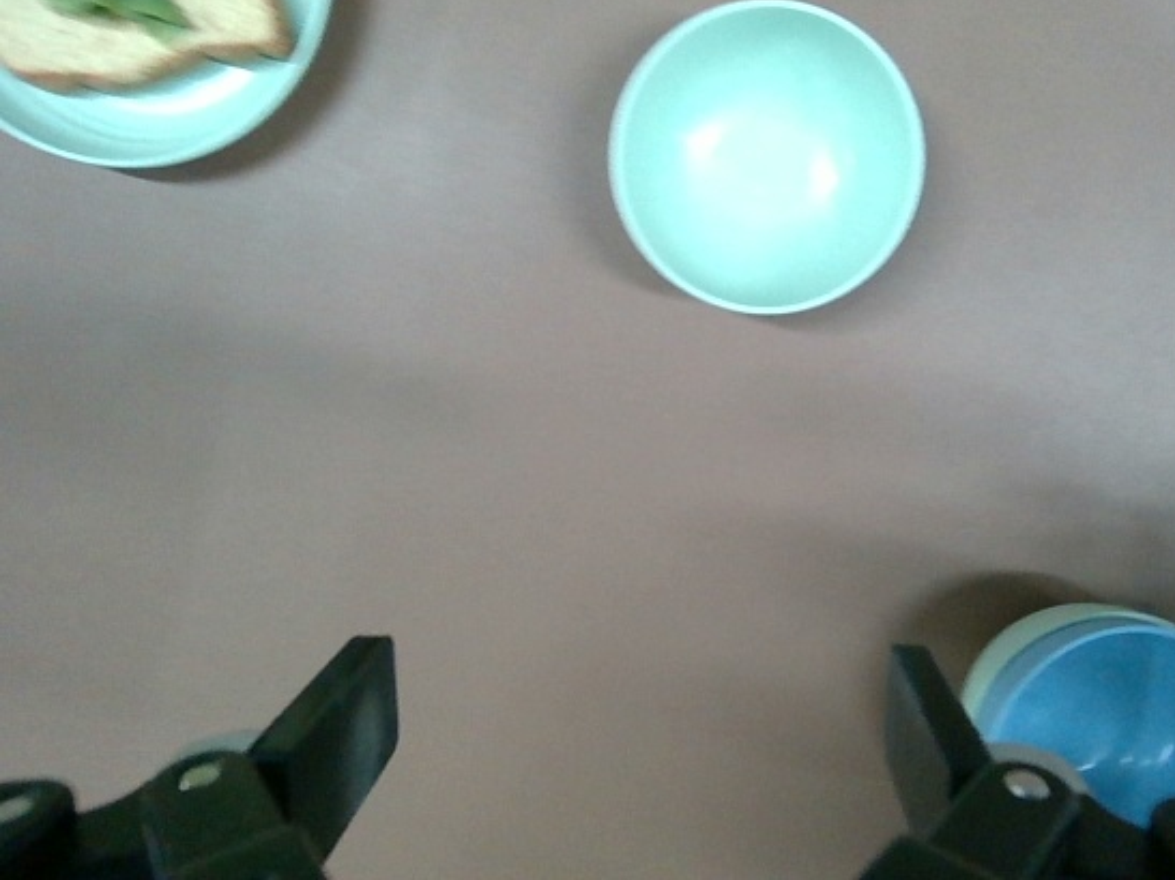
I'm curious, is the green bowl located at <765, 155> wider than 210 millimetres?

no

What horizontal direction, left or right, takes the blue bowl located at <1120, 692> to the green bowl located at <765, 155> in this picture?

left

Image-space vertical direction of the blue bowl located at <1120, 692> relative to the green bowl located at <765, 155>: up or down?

down

